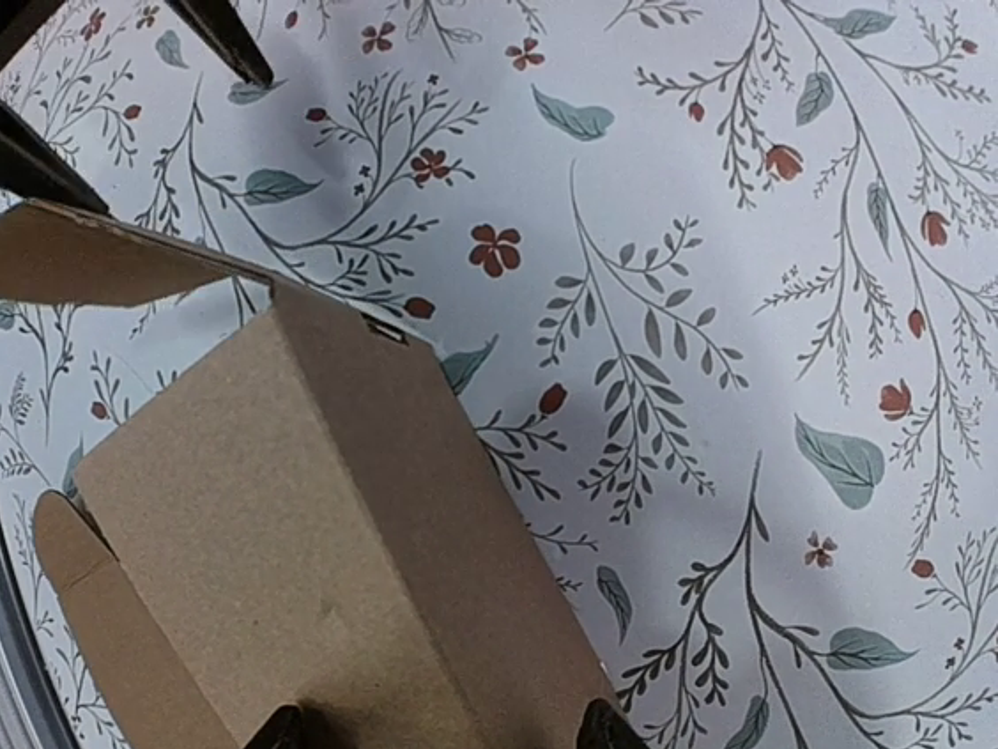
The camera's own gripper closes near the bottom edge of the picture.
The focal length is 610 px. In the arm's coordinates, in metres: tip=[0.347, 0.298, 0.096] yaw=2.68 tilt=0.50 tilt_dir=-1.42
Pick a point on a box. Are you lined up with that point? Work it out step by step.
Box: pixel (312, 540)
Spot straight below the gripper: (441, 733)
Gap right in the picture ≈ -0.015 m
Gap up in the picture ≈ 0.036 m
Picture right, in the arm's axes = (cos(yaw), sin(yaw)) = (cos(2.68), sin(2.68)) = (-0.895, 0.445)
Picture up, in the arm's axes = (-sin(yaw), cos(yaw)) = (-0.445, -0.895)
Move = gap right · picture right + gap up · picture up = -0.015 · (-0.895, 0.445) + 0.036 · (-0.445, -0.895) = (-0.003, -0.039) m
New position = tip + move = (0.347, 0.298) + (-0.003, -0.039) = (0.344, 0.259) m
Length of the move = √((-0.003)² + (-0.039)²) = 0.039 m
Lined up (within 0.02 m)? 0.039 ≥ 0.02, so no
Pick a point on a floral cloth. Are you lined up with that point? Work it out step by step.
Floral cloth: pixel (685, 231)
Spot straight below the gripper: (441, 733)
Gap right in the picture ≈ 0.049 m
Gap up in the picture ≈ 0.105 m
Picture right, in the arm's axes = (cos(yaw), sin(yaw)) = (cos(2.68), sin(2.68)) = (-0.895, 0.445)
Picture up, in the arm's axes = (-sin(yaw), cos(yaw)) = (-0.445, -0.895)
Move = gap right · picture right + gap up · picture up = 0.049 · (-0.895, 0.445) + 0.105 · (-0.445, -0.895) = (-0.091, -0.072) m
New position = tip + move = (0.347, 0.298) + (-0.091, -0.072) = (0.256, 0.226) m
Length of the move = √((-0.091)² + (-0.072)²) = 0.116 m
Lined up (within 0.02 m)? 0.116 ≥ 0.02, so no
